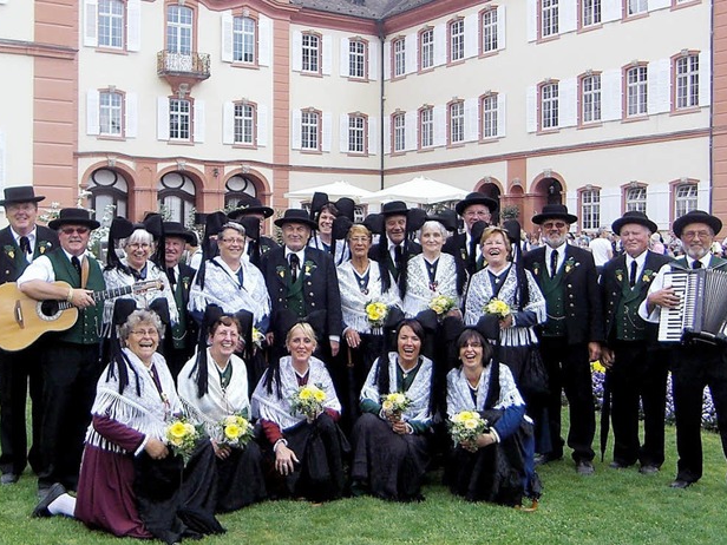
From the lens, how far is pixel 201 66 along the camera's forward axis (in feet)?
105

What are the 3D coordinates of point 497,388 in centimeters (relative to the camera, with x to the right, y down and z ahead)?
(99, 86, 687)

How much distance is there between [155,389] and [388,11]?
32.6m

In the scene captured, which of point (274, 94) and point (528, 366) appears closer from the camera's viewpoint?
point (528, 366)

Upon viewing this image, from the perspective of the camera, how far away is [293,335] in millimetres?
6928

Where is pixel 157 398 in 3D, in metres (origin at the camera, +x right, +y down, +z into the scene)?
(-1.33, 0.81, 6.04)

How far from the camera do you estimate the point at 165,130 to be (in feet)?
104

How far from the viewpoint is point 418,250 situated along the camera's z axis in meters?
8.06

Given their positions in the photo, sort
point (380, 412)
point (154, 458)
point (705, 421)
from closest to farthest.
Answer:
point (154, 458), point (380, 412), point (705, 421)

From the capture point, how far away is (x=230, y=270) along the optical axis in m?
7.32

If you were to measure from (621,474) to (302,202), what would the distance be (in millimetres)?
26636

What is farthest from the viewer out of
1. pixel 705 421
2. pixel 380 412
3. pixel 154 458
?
pixel 705 421

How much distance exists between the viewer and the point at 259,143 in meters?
33.8

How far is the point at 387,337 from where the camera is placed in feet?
23.6

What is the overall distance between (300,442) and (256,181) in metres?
27.8

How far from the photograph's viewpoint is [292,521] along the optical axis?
624 cm

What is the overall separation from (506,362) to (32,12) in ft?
41.9

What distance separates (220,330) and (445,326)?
1808 millimetres

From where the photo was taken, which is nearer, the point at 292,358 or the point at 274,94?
the point at 292,358

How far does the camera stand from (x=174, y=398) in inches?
244

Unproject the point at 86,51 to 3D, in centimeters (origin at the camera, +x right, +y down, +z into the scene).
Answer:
(-898, -718, 3026)

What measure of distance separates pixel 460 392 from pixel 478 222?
189 centimetres

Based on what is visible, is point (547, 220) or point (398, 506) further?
point (547, 220)
